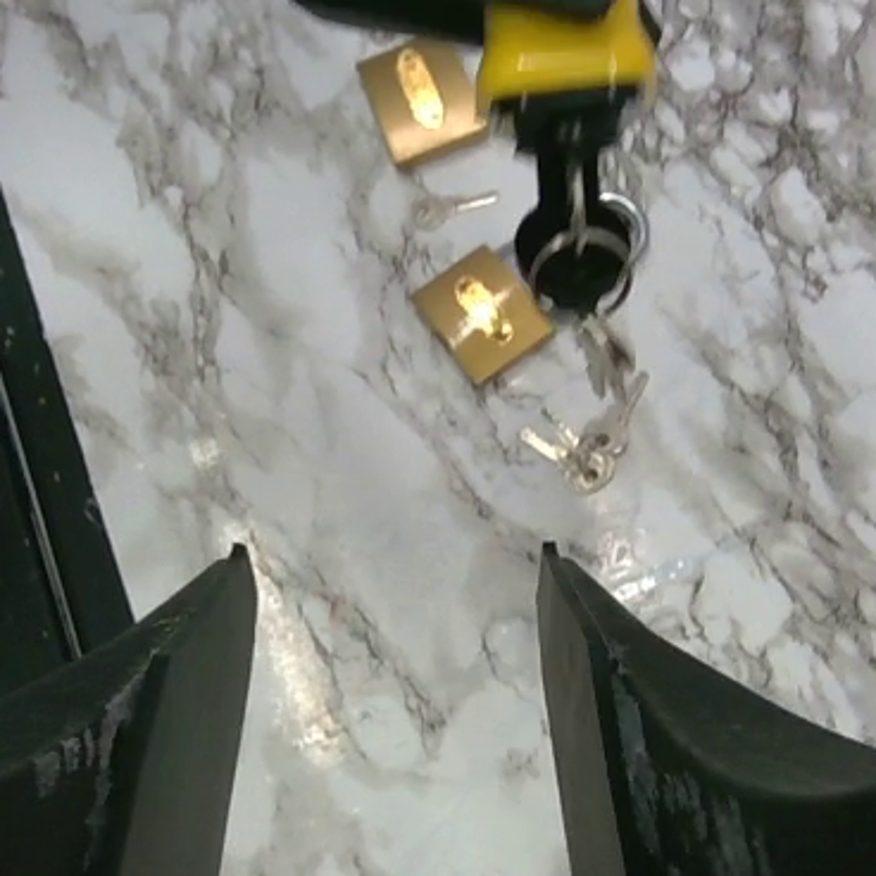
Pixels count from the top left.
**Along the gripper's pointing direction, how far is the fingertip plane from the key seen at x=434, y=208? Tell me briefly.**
To be level with the key seen at x=434, y=208, the gripper must still advance 31.8cm.

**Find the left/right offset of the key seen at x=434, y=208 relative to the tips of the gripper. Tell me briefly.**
The lateral offset of the key seen at x=434, y=208 from the gripper fingertips is 1.0cm right.

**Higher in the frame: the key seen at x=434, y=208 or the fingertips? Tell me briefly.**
In the frame, the key seen at x=434, y=208 appears higher than the fingertips.

